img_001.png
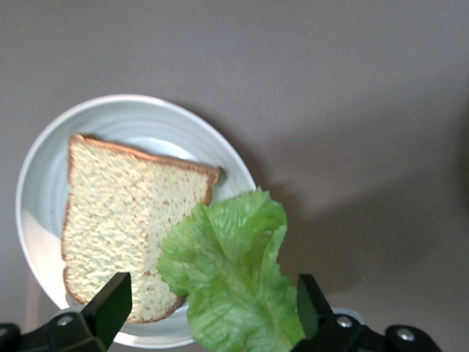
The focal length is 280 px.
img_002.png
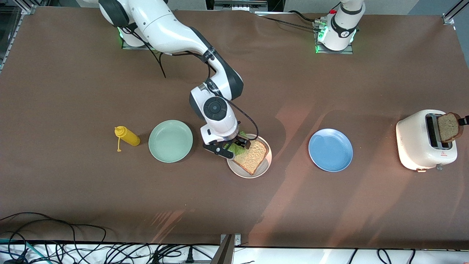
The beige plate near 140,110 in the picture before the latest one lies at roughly 20.4 cm from the camera.
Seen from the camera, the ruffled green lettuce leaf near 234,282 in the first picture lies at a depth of 18.9 cm.
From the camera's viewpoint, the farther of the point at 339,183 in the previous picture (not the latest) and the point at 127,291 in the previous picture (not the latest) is the point at 339,183 in the previous picture (not the latest).
